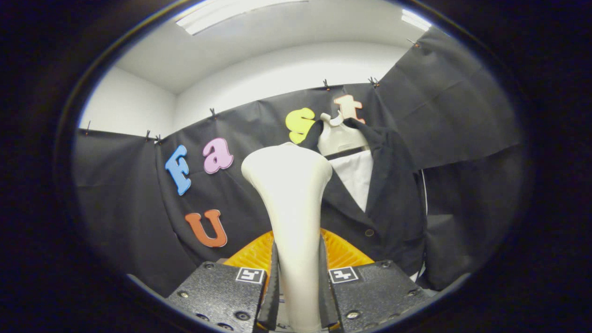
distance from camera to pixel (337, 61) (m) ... 0.890
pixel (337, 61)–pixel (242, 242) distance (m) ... 1.619
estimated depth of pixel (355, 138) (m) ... 0.369
